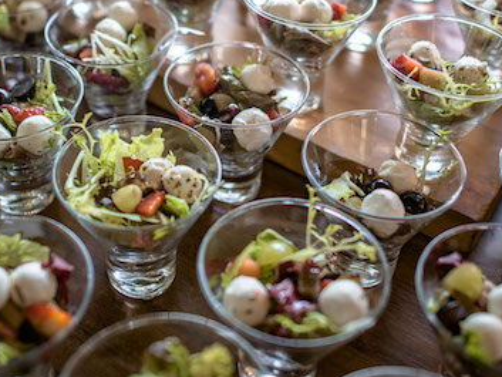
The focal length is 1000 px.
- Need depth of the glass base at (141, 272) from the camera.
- 54 centimeters.
